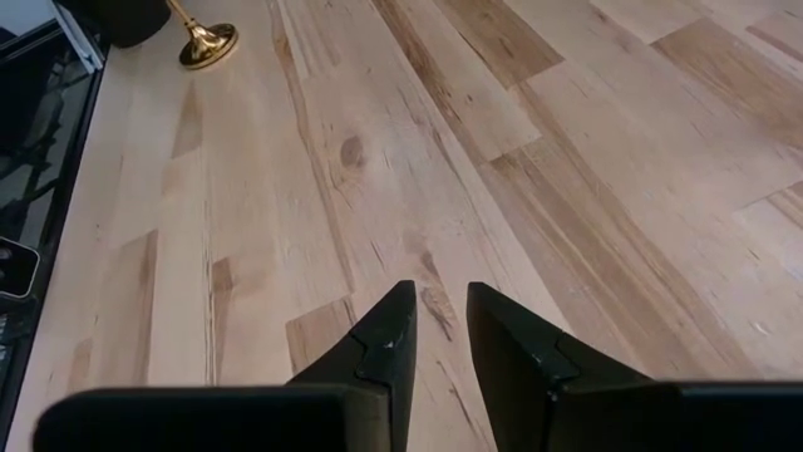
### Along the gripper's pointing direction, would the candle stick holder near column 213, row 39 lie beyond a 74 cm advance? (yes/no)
no

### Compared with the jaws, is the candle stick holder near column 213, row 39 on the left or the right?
left

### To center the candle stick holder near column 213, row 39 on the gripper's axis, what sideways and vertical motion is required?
left: 21.6 cm / up: 9.4 cm

